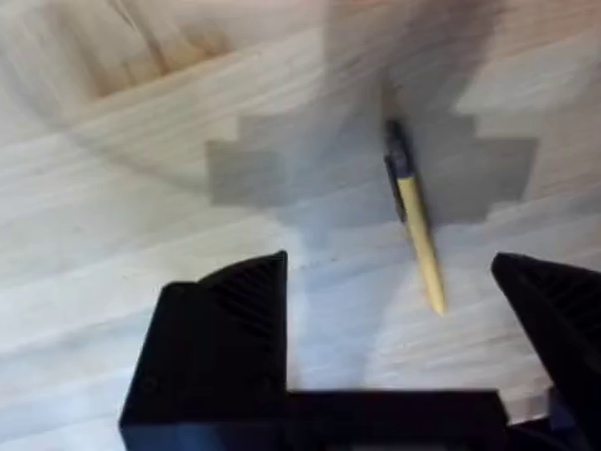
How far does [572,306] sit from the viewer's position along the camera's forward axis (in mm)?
168

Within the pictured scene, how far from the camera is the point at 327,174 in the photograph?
0.263 metres

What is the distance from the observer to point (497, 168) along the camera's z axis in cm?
26.7

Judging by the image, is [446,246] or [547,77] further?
[446,246]

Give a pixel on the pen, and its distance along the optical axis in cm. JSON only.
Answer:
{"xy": [416, 223], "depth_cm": 27.3}

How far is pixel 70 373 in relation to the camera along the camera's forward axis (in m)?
0.335

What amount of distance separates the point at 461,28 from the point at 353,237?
0.128 metres

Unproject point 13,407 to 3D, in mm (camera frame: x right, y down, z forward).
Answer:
(-226, 143, 352)

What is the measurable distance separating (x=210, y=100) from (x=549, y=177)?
0.199 meters

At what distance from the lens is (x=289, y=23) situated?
0.221 metres

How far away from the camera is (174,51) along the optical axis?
8.82 inches

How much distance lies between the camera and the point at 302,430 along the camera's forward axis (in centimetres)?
10.2

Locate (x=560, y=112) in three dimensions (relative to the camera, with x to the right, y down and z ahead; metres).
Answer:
(0.141, -0.062, 0.252)

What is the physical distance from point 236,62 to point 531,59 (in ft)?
0.494

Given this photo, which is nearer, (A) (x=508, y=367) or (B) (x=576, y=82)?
(B) (x=576, y=82)

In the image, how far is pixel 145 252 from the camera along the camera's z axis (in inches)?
11.14

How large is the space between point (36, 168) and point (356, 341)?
235mm

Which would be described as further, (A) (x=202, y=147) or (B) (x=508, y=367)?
(B) (x=508, y=367)
